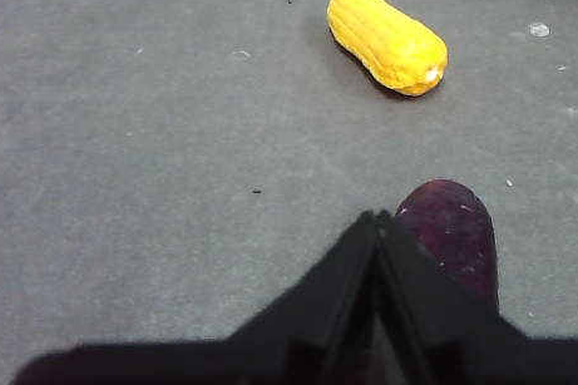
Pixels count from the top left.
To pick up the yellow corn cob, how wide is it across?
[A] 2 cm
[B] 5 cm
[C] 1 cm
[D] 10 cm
[B] 5 cm
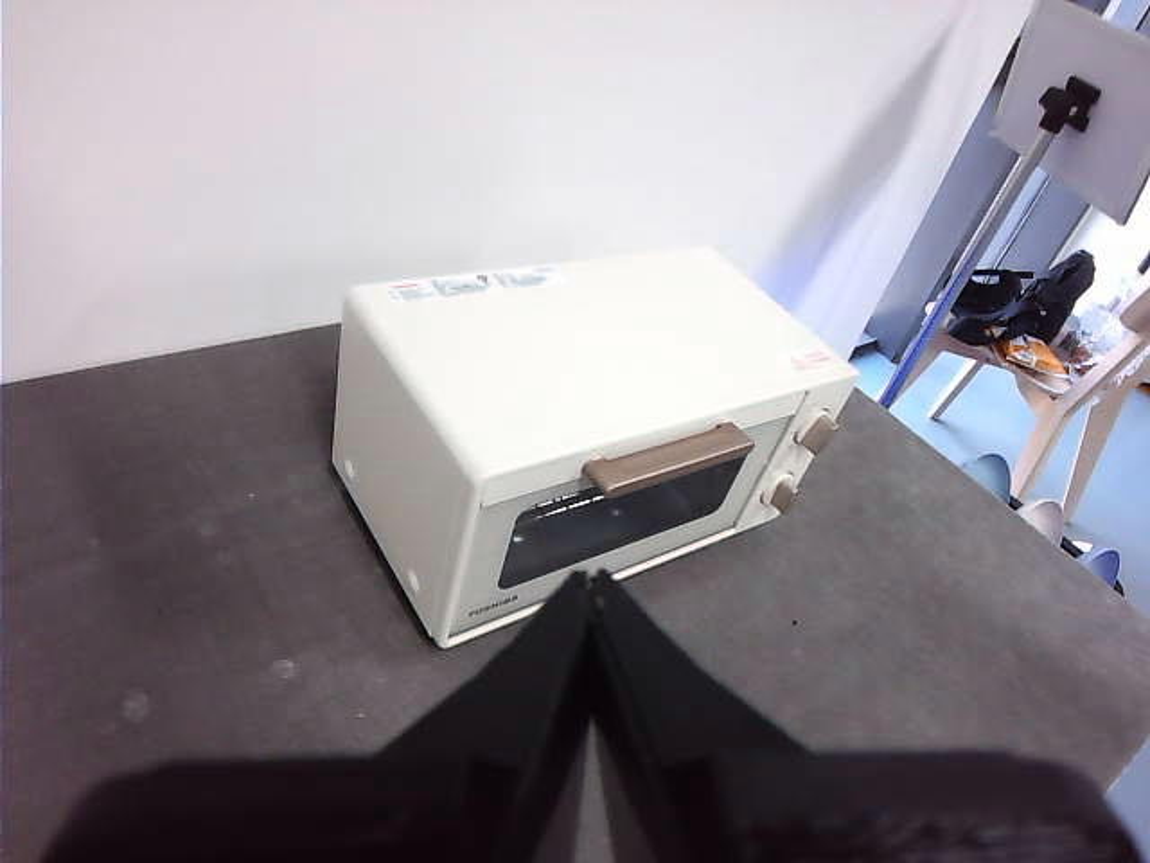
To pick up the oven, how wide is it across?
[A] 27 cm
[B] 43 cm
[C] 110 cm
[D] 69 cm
[A] 27 cm
